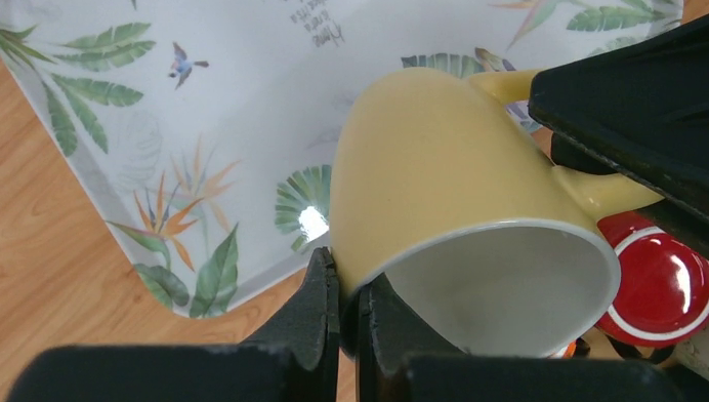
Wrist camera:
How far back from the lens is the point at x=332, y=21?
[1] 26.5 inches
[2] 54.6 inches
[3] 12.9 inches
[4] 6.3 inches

[3]

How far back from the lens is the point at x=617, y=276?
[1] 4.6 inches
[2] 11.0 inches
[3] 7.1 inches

[1]

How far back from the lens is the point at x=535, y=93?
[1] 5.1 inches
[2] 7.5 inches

[1]

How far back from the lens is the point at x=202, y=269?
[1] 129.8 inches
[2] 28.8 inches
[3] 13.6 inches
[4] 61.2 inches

[3]

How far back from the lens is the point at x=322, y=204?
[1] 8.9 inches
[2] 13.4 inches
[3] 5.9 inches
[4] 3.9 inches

[2]

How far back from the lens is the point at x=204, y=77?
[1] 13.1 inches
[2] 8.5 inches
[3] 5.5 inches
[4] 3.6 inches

[1]

